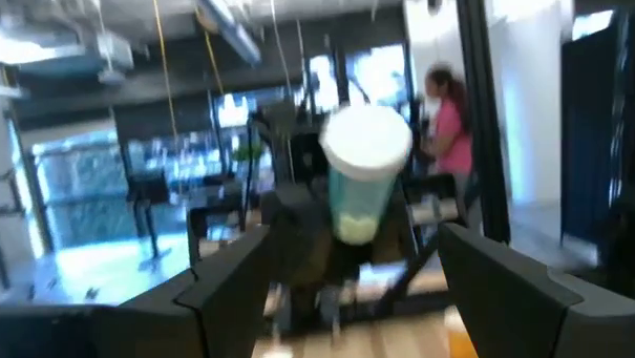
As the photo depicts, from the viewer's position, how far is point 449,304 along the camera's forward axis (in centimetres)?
61.0

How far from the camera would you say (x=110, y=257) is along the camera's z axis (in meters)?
4.408

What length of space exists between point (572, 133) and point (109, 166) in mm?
5166

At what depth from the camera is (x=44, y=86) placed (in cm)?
429.5

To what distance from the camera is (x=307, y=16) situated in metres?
4.326

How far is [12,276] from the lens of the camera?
3732 mm

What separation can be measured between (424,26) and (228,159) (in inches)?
116.76

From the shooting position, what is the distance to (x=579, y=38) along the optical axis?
283.0 centimetres

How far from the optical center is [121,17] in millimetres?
3740

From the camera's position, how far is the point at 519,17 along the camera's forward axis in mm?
3465

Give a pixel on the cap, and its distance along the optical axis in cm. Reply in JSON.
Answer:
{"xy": [367, 142], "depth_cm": 9.6}

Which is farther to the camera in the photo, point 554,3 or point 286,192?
point 554,3

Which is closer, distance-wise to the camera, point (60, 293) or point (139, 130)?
point (60, 293)

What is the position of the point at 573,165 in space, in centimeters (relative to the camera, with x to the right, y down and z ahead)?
(229.0, -12.2, 296.7)

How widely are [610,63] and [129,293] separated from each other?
4663 millimetres

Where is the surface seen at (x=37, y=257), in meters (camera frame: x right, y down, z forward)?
(-3.453, 0.970, 4.196)

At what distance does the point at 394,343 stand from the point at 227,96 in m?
4.247

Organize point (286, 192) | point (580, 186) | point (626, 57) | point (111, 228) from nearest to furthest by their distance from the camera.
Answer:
point (286, 192) < point (626, 57) < point (580, 186) < point (111, 228)
